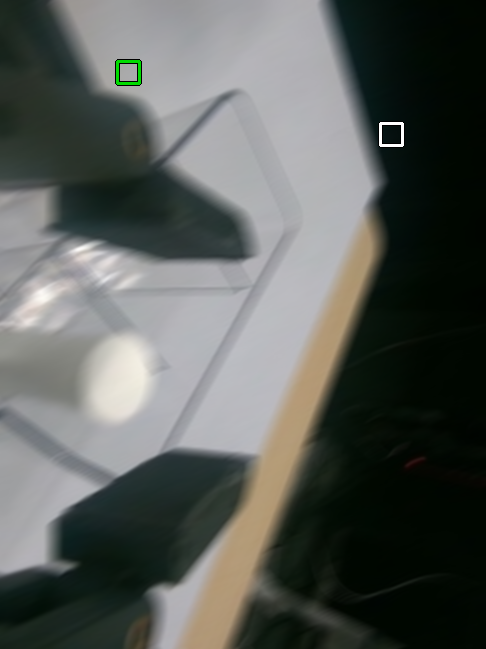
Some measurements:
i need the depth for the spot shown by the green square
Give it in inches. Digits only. 9.4
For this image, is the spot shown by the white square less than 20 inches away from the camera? no
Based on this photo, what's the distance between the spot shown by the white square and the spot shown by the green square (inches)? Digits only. 34.4
